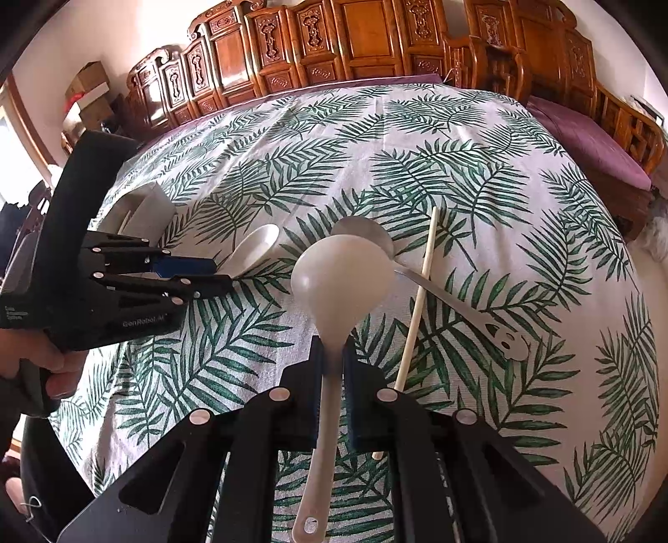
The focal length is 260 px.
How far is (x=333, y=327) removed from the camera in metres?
0.116

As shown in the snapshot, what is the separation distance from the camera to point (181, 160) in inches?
16.80

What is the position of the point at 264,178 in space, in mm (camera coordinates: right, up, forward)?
(-83, 125, 288)

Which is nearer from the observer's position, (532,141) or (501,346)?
(501,346)

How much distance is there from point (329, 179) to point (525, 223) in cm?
20.1

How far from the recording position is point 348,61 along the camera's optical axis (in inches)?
32.51

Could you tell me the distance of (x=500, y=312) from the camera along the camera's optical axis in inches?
5.73

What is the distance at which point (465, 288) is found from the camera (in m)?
0.160

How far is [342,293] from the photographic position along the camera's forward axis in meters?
0.121

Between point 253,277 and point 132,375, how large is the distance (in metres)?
0.153

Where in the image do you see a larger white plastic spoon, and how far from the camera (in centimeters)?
(342, 280), 12.4 centimeters

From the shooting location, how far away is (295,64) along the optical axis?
2.871 ft

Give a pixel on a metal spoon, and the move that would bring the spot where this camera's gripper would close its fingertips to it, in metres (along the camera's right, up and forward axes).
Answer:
(461, 305), offset (0.083, 0.021, 0.024)

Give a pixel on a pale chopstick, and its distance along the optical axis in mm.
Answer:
[418, 302], 160 mm

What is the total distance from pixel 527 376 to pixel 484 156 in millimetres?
245

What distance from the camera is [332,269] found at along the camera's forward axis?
0.419 ft

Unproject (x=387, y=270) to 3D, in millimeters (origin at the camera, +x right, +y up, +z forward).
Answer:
(28, 6, 128)

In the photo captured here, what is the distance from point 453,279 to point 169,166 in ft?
1.892

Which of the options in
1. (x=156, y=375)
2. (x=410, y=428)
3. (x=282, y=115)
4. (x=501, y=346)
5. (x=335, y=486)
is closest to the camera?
(x=410, y=428)

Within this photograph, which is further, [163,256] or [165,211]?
[165,211]
